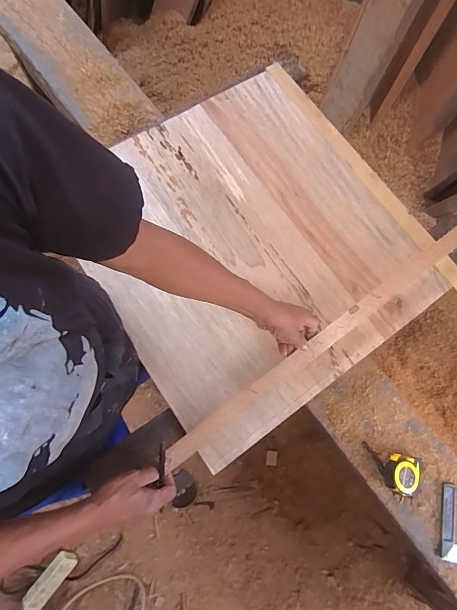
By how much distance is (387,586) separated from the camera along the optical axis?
1109 mm

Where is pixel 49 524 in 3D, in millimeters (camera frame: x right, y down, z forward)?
(-227, 283, 498)

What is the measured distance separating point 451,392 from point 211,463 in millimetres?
872

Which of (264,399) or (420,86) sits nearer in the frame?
(264,399)

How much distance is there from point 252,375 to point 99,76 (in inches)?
31.64

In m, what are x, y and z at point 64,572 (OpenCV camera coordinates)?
(-0.498, 0.827, 1.196)

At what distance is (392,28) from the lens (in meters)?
0.749

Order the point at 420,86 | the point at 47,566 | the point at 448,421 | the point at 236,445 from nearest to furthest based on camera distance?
the point at 236,445 → the point at 420,86 → the point at 448,421 → the point at 47,566

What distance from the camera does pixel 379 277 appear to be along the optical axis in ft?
2.319

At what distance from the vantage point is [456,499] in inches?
25.40

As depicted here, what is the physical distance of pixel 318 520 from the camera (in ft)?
3.955

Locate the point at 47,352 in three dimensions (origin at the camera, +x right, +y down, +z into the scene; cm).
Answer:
(-17.5, 4.5, 37.3)

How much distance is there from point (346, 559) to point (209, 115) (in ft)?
4.641

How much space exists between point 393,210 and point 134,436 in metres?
0.713

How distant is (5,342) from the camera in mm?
294

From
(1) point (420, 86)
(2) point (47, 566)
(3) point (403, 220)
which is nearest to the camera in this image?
(3) point (403, 220)

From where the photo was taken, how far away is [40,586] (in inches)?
46.90

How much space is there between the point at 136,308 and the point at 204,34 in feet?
3.771

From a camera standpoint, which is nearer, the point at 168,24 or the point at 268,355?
the point at 268,355

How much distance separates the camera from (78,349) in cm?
43.0

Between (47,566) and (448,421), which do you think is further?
(47,566)

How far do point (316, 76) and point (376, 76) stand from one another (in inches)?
8.21

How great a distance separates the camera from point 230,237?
0.738 metres
